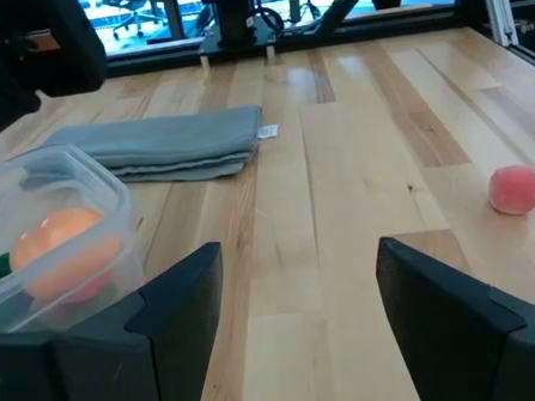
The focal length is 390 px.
With the picture turned half a revolution, where would the orange ball near [67, 223] lie relative to the gripper, right or left? right
Where would you grab the orange ball near [67, 223], its left or right side, to pull it in toward the middle of the image? right
